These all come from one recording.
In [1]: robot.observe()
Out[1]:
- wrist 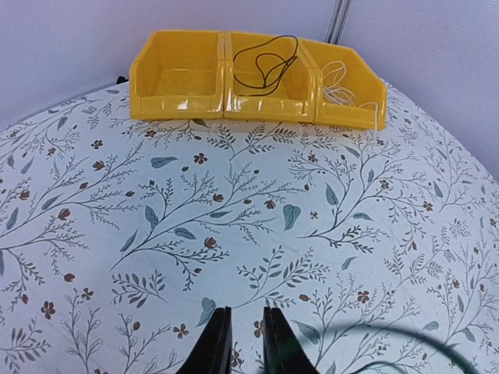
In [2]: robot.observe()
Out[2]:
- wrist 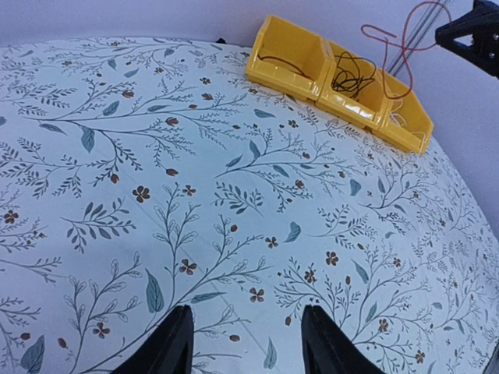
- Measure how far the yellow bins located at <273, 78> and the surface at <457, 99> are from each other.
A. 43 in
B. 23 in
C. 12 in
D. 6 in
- B. 23 in
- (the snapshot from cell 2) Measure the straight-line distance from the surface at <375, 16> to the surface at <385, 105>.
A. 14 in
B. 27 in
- A. 14 in
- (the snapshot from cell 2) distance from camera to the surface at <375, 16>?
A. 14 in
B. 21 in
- B. 21 in
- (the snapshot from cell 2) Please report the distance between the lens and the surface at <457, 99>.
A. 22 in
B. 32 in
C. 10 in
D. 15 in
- A. 22 in
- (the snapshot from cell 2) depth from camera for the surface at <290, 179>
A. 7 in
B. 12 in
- B. 12 in
